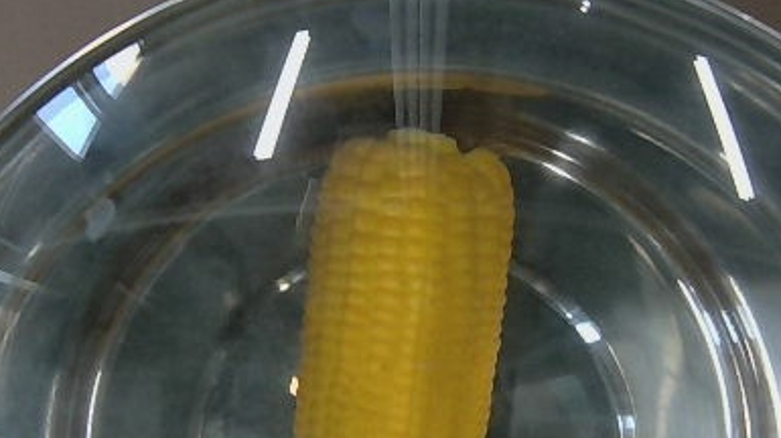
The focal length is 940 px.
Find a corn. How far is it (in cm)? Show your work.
Pixel: (410, 242)
Edge pixels: (304, 315), (500, 334)
Apparent size = √((500 - 304)² + (334 - 315)²) = 197 px
Physical size ≈ 4.9 cm
Distance = focal length × physical size / apparent size = 940 × 4.9 / 197 = 23.4 cm
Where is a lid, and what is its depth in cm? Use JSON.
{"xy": [763, 347], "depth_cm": 24.4}
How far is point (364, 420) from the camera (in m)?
0.224
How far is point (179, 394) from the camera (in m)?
0.272
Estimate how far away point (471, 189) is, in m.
0.224
